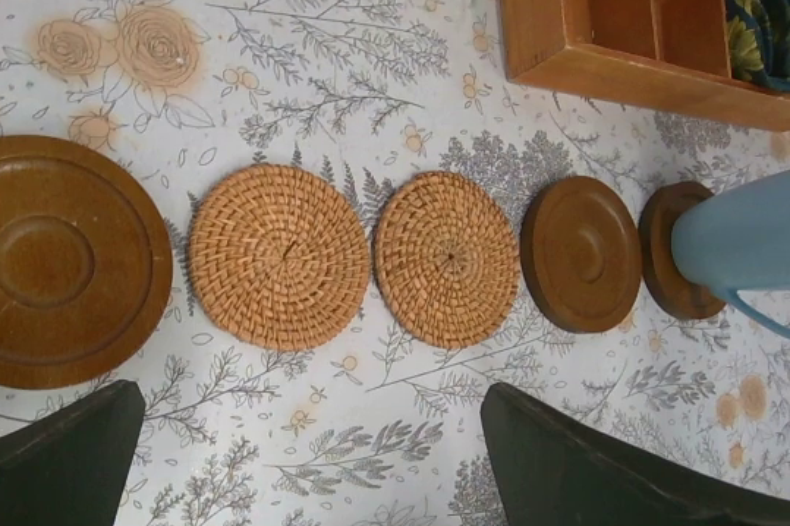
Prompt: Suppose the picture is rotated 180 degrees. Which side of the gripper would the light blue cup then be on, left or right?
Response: left

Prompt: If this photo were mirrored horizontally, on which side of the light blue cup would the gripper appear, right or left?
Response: right

